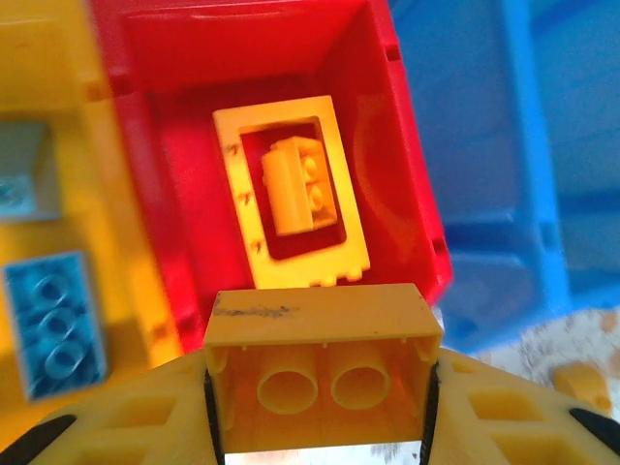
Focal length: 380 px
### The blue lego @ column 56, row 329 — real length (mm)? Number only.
62

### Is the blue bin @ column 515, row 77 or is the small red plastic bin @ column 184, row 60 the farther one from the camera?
small red plastic bin

